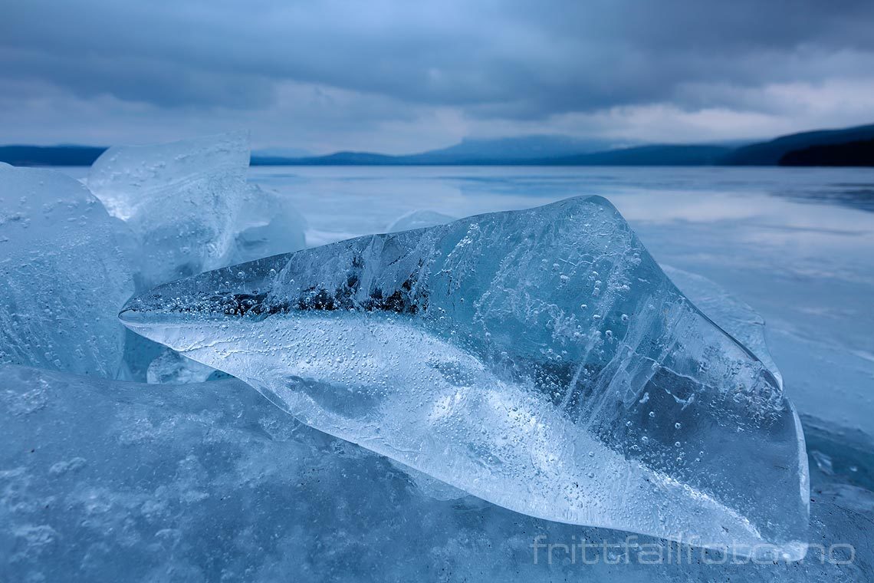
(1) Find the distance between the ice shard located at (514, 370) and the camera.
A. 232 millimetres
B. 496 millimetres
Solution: B
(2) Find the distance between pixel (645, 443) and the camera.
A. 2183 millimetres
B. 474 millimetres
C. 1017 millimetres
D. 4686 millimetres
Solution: B
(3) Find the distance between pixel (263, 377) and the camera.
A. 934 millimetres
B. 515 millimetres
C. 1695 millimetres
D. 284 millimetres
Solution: B
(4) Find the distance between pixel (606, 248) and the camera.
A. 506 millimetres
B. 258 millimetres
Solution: A
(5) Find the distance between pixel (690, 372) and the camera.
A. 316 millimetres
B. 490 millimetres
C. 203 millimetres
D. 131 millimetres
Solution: B
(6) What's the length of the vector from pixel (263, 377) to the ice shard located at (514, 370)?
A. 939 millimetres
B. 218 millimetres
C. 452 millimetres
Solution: B
